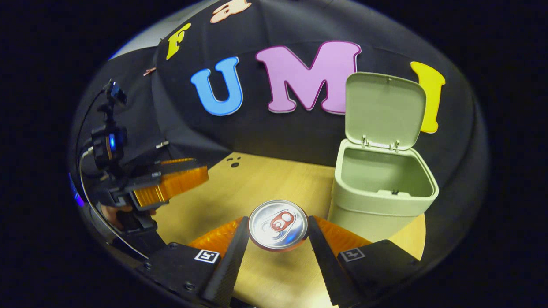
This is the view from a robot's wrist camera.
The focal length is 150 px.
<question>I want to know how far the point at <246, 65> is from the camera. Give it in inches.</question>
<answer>Maybe 16.7in.</answer>
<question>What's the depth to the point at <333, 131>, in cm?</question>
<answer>Its depth is about 48.7cm.</answer>
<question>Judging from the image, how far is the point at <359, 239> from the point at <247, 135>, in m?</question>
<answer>0.695m or so.</answer>
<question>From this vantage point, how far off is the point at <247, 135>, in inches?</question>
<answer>It's roughly 28.2in from the lens.</answer>
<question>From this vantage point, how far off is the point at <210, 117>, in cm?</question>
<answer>About 70.7cm from the camera.</answer>
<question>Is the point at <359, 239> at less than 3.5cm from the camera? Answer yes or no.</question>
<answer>No</answer>
